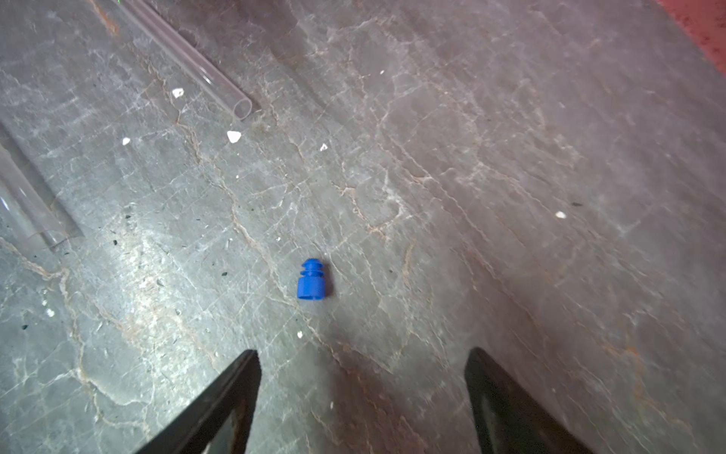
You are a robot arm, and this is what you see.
Order pixel (521,137) and pixel (281,146) by distance to the camera: which is closest?
Answer: pixel (281,146)
Is pixel (616,158) at less than 0.1m from the camera?
Answer: no
camera to pixel (118,384) distance pls
Answer: about 0.127m
Now find how far pixel (380,158) is from pixel (281,146).
Answer: about 0.069m
Depth estimate for pixel (239,76), please.
Answer: about 0.184m
